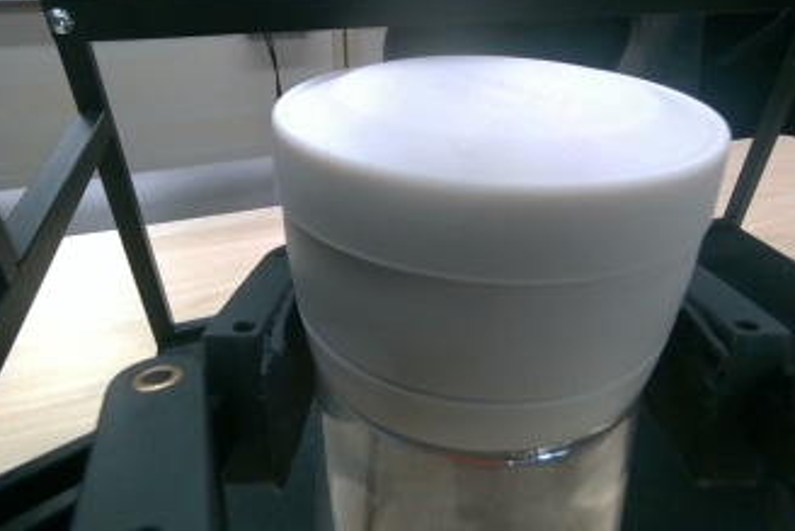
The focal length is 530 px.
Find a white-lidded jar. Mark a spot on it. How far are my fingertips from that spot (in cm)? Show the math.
Where the fingertips would meet: at (462, 276), depth ≈ 11.4 cm
White-lidded jar: at (498, 183), depth ≈ 5.3 cm
Ahead = object depth - fingertip depth = 5.3 - 11.4 = -6.1 cm
Right of the fingertips ≈ -0.1 cm
Down from the fingertips ≈ -1.3 cm
Total distance = √(ahead² + right² + down²) = √((-6.1)² + (-0.1)² + (-1.3)²) = 6.2 cm
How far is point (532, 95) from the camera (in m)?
0.079
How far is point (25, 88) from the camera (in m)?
1.362
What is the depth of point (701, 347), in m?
0.076
